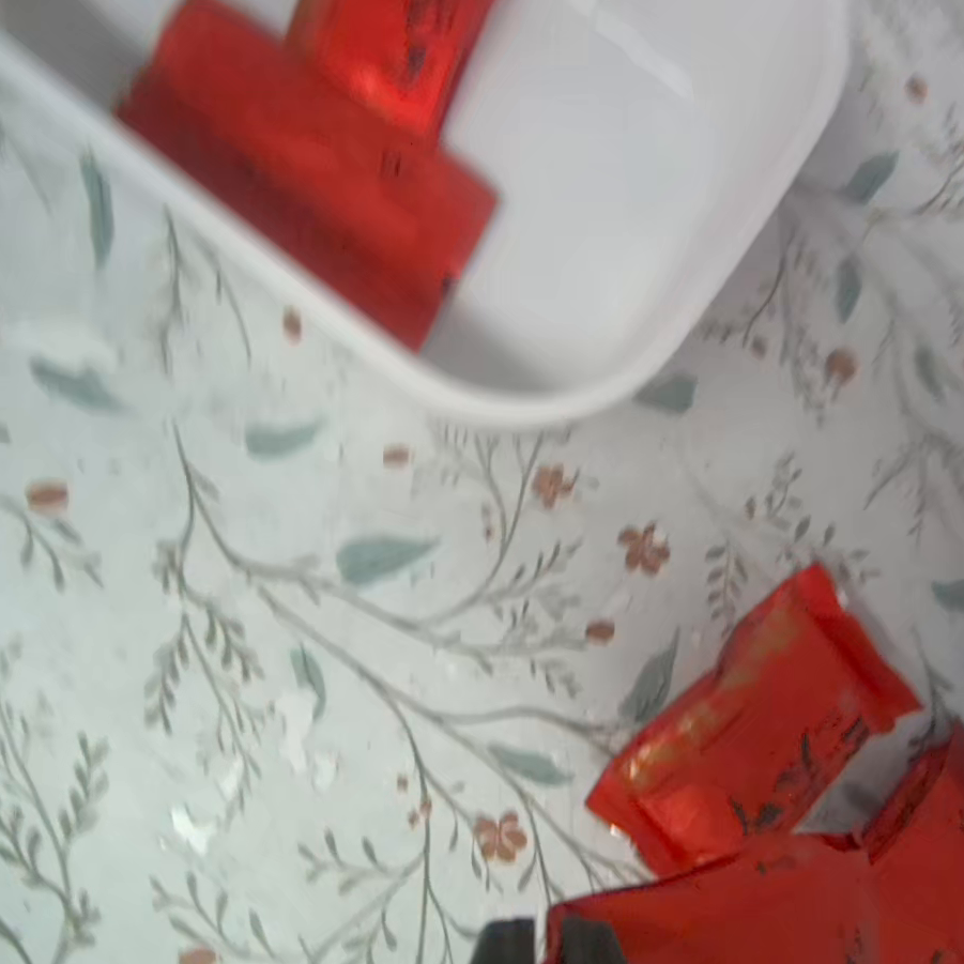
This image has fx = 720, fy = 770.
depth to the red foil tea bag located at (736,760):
209 mm
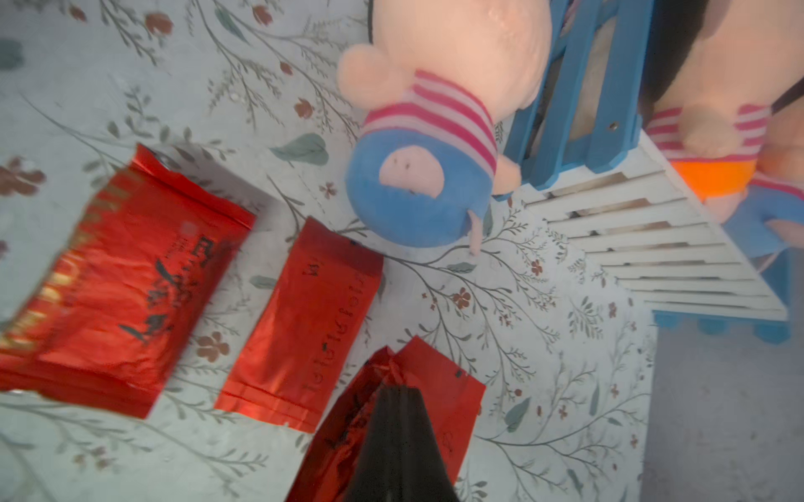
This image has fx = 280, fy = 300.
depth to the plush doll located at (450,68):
139 mm
